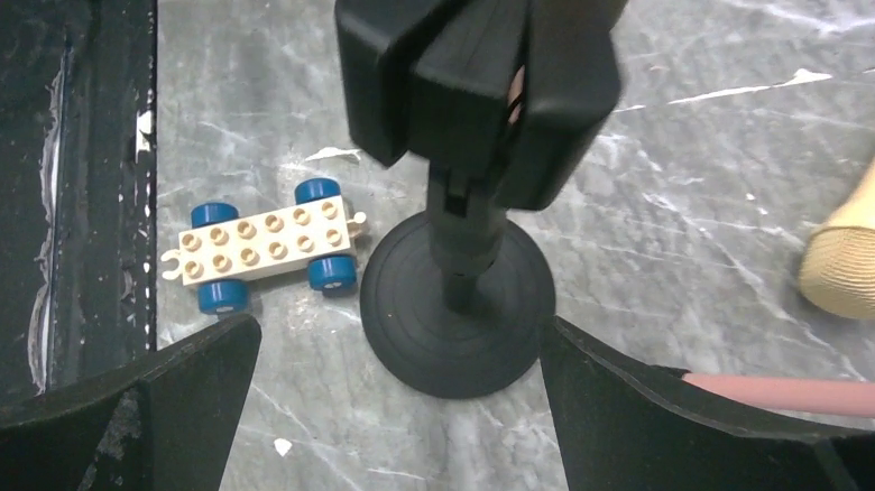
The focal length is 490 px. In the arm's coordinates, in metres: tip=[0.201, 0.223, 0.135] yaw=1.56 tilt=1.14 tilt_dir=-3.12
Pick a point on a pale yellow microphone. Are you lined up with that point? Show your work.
Pale yellow microphone: at (838, 279)
Going straight down, the gripper lands at: (419, 359)
Error right in the image ≈ 0.207 m
Error up in the image ≈ 0.034 m
Image right, in the arm's axes = (cos(yaw), sin(yaw)) = (cos(1.56), sin(1.56)) = (0.011, 1.000)
Image up, in the arm's axes = (-sin(yaw), cos(yaw)) = (-1.000, 0.011)
Move = error right · image right + error up · image up = 0.207 · (0.011, 1.000) + 0.034 · (-1.000, 0.011) = (-0.032, 0.207) m
Target = tip + move = (0.201, 0.223) + (-0.032, 0.207) = (0.169, 0.430) m
Distance to move = √((-0.032)² + 0.207²) = 0.209 m
Lined up (within 0.02 m)? 0.209 ≥ 0.02, so no
